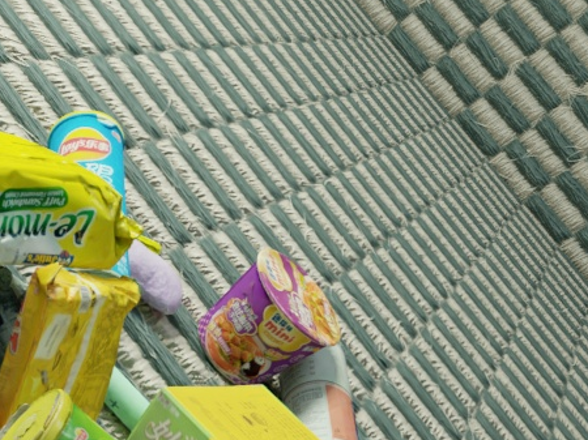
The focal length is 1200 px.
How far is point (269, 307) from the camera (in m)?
1.083
